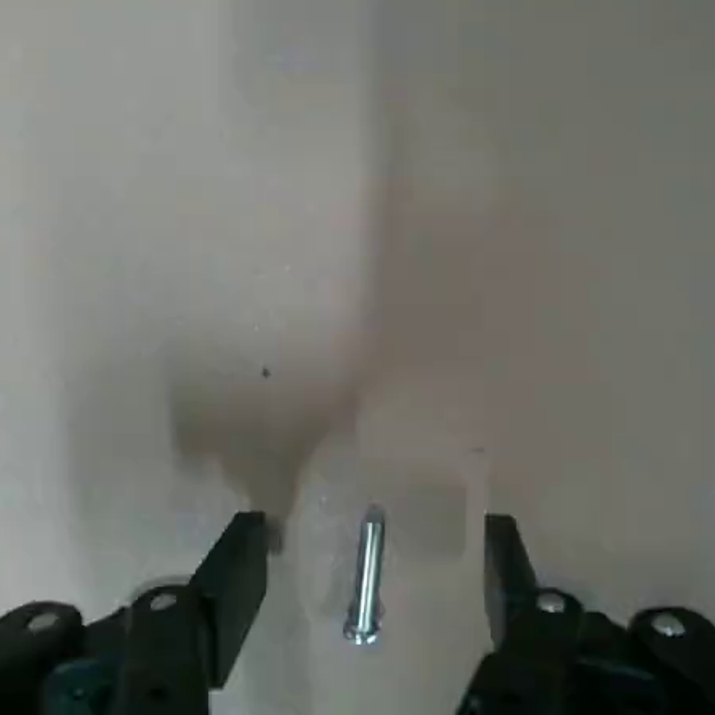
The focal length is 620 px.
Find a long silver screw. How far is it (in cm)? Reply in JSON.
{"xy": [364, 577], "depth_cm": 16.7}
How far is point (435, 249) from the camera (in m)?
0.151
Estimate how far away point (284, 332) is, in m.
0.155
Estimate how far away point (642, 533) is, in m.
0.167
